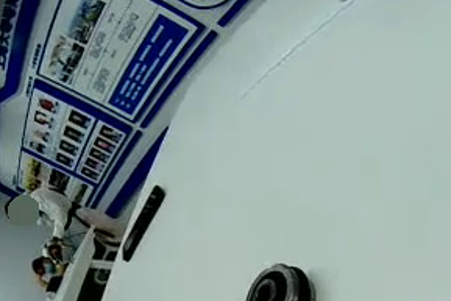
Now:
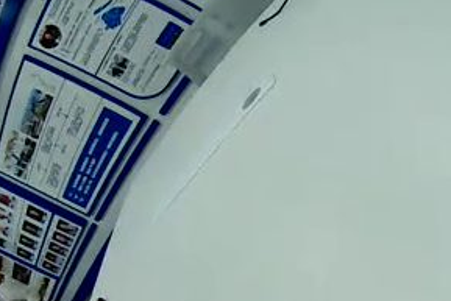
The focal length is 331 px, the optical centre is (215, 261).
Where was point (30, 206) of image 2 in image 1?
[73, 111]
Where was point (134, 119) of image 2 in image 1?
[191, 28]
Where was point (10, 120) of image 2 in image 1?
[57, 26]
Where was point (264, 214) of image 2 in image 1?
[395, 79]
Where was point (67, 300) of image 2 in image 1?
[105, 205]
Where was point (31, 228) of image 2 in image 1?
[73, 133]
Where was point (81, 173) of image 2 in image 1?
[130, 80]
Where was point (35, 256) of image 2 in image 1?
[74, 162]
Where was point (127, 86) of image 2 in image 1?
out of view
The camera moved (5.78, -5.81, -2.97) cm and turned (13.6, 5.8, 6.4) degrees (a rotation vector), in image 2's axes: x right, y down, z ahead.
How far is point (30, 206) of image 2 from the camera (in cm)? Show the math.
Match in image 1: (73, 111)
Lens distortion: too large to triangulate
Depth by eye: about 264.0 cm
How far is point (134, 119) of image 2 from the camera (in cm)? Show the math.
Match in image 1: (191, 28)
Lens distortion: too large to triangulate
Depth by eye: about 212.0 cm
